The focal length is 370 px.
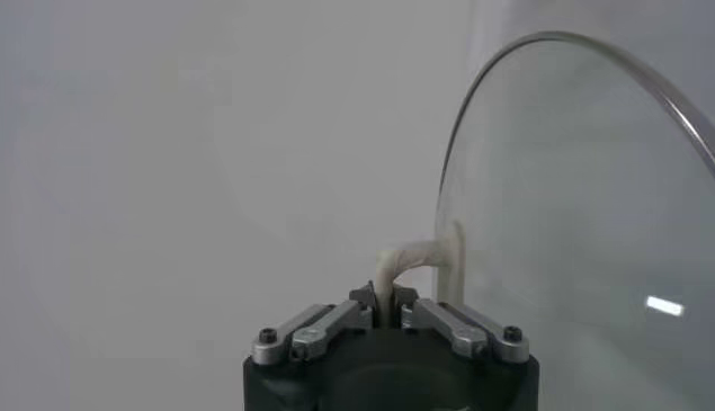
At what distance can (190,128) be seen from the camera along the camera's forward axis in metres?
0.52

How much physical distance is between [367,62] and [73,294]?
0.55 m

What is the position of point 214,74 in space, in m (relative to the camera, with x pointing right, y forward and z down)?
(-0.197, 0.509, -0.180)

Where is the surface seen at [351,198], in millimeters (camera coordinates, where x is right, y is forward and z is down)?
(-8, 533, -10)

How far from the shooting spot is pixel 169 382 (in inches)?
22.41

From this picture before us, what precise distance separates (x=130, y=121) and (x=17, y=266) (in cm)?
27.7

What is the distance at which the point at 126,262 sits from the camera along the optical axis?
1.785 feet

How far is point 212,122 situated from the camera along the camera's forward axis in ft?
1.70

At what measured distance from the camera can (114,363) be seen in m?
0.56

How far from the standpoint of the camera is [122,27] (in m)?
0.50

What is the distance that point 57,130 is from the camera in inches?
20.43

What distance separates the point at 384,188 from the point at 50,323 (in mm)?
542

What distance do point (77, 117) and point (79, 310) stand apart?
0.28 m

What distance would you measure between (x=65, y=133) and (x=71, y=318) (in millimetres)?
274

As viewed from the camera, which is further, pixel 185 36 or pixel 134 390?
pixel 134 390

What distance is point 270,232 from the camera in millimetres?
539

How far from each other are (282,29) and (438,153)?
273mm

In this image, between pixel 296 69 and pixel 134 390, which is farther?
pixel 134 390

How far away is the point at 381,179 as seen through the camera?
1.733ft

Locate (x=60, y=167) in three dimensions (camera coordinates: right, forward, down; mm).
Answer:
(-424, 525, -55)
